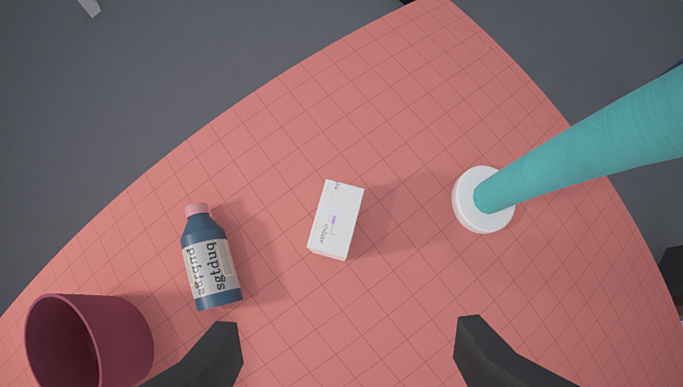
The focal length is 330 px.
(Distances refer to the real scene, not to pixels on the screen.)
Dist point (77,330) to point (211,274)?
26.5 centimetres.
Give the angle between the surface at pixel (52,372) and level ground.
88 deg.
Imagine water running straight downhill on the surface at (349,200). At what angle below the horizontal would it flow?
0 deg.
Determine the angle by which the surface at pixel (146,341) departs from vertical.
3 deg.
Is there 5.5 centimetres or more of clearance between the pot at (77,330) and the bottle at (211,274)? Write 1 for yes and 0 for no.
1
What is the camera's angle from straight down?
14 deg.
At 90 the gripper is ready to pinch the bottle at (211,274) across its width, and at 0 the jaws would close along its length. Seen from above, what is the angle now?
74 deg.
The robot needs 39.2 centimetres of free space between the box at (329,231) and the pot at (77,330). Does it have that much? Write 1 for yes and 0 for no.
0
